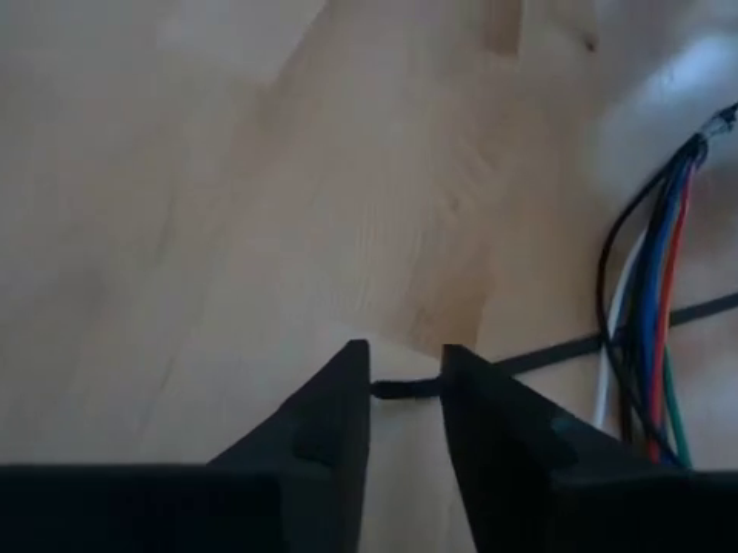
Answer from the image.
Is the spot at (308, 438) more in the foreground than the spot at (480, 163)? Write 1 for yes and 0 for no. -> 1
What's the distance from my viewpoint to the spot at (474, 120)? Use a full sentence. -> In camera coordinates, the spot at (474, 120) has a depth of 7.6 in.
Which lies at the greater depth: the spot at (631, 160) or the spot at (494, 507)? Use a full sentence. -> Depth comparison of the spot at (631, 160) and the spot at (494, 507): the farther is the spot at (631, 160).
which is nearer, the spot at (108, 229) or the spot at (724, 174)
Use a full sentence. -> From the camera's viewpoint, the closer of the spot at (108, 229) and the spot at (724, 174) is the spot at (108, 229).
